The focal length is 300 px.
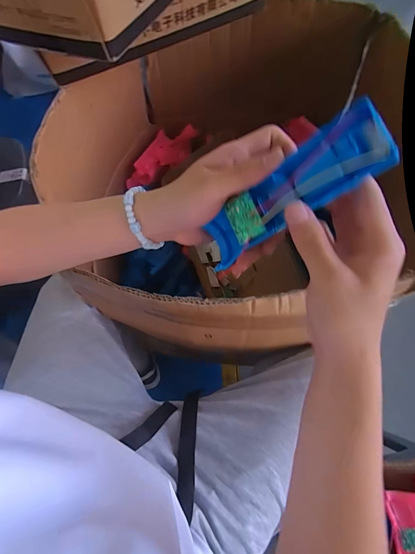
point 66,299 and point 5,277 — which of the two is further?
point 66,299

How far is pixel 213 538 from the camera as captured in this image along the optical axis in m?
0.364

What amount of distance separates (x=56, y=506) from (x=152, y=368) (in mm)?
746

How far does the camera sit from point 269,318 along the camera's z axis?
14.71 inches

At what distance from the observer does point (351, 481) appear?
0.708 feet

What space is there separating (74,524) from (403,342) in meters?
0.870

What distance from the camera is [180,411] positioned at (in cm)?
49.1

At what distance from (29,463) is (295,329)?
0.332m

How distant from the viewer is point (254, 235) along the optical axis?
0.238 meters

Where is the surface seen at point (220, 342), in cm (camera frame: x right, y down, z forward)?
(2.3, 11.1, 51.0)

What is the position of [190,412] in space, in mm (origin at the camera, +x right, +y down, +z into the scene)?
(-28, 220, 488)

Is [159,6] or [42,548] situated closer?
[42,548]

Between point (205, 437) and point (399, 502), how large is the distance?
299mm

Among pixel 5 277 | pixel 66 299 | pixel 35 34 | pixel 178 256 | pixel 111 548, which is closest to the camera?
pixel 111 548

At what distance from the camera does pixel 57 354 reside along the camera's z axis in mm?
520

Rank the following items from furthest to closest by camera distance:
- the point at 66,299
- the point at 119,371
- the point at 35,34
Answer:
the point at 66,299 → the point at 119,371 → the point at 35,34

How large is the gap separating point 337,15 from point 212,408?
766mm

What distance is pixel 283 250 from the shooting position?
27.05 inches

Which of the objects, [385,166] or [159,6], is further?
[159,6]

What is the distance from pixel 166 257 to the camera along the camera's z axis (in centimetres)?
80.4

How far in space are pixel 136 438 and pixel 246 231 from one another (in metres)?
0.327

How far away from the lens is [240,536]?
1.237 feet

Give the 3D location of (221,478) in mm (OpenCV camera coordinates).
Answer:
(19, 271, 406)
